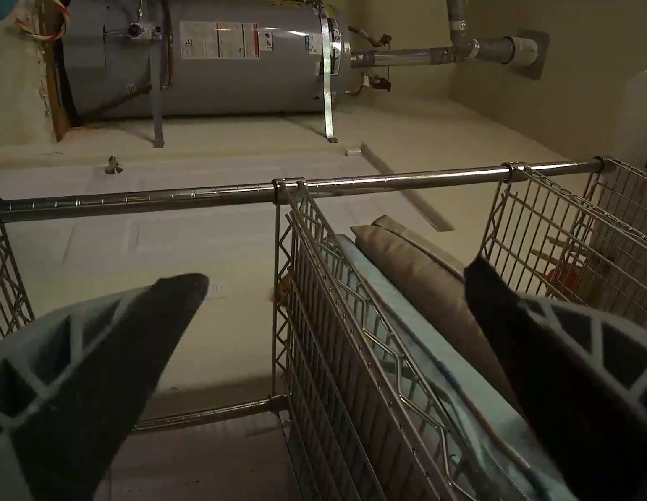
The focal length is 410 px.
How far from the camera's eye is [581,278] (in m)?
0.838

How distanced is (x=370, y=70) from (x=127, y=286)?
6.740ft

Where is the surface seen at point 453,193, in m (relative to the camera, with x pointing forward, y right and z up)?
(1.661, 0.543, 0.227)

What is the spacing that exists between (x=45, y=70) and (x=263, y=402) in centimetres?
165.1

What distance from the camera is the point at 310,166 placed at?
1.822 m

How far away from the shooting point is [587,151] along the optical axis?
1981 mm

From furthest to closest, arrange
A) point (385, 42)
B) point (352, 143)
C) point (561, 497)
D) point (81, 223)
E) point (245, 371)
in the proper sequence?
point (385, 42) > point (352, 143) > point (81, 223) > point (245, 371) > point (561, 497)

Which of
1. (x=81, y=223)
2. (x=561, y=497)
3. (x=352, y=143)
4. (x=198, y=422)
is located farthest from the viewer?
(x=352, y=143)

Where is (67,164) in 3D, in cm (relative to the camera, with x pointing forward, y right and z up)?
(164.0, -109.2, 34.1)

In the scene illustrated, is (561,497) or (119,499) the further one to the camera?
(119,499)

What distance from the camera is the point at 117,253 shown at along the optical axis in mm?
1191

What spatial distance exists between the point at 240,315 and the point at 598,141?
1976mm

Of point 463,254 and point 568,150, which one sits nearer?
point 463,254

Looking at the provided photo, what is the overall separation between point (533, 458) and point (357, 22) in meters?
2.700

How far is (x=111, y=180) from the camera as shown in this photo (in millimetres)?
1565

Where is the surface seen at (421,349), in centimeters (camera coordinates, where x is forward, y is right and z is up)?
(36.8, 8.6, -8.8)

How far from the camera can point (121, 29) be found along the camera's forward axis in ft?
5.293

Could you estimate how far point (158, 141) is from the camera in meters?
1.810

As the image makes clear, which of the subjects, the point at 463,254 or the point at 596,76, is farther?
the point at 596,76

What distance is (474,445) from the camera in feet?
0.745

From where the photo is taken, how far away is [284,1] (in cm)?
196.4

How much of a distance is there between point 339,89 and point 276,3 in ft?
1.866

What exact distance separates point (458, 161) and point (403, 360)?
182.9cm
